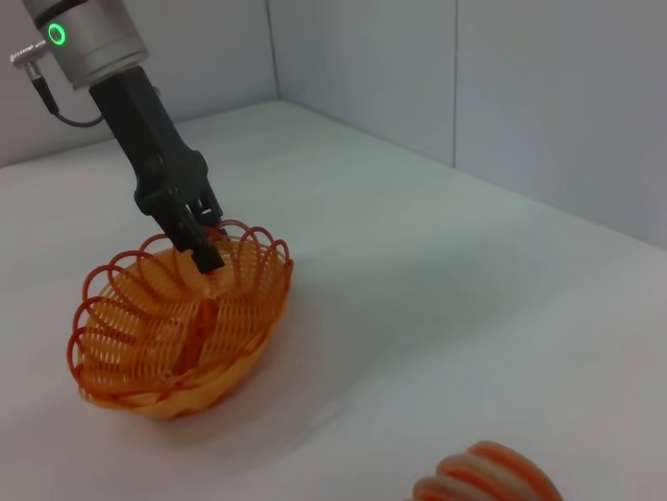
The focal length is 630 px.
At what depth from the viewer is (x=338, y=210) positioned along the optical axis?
1.937 feet

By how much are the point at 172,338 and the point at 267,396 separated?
78mm

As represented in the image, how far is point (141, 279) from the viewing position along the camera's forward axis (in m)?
0.437

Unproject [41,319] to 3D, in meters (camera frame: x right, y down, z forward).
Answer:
(-0.221, 0.050, 0.470)

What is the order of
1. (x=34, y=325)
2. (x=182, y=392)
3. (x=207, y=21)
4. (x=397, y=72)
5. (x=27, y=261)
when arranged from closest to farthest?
(x=182, y=392)
(x=34, y=325)
(x=27, y=261)
(x=397, y=72)
(x=207, y=21)

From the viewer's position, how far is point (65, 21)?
347 millimetres

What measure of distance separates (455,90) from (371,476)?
0.405 meters

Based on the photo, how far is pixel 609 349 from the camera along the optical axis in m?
0.389

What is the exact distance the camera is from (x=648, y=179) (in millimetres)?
468

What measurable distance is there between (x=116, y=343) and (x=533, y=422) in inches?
9.79

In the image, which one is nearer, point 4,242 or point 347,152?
point 4,242

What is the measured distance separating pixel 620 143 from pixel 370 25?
0.320 m

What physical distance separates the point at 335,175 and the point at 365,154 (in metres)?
0.062

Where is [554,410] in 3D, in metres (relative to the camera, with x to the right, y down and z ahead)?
(0.118, 0.087, 0.349)

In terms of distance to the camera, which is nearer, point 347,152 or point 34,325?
point 34,325

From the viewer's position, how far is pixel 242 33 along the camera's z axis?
86.1cm

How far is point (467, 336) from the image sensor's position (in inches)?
16.15

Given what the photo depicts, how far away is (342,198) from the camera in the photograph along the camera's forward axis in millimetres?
613

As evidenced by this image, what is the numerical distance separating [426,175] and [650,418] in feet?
1.164

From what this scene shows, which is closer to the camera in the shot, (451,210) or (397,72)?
(451,210)

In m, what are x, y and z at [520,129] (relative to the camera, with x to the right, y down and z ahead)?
(0.158, -0.107, 0.557)

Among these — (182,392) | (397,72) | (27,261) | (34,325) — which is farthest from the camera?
(397,72)

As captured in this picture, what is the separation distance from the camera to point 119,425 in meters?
0.366
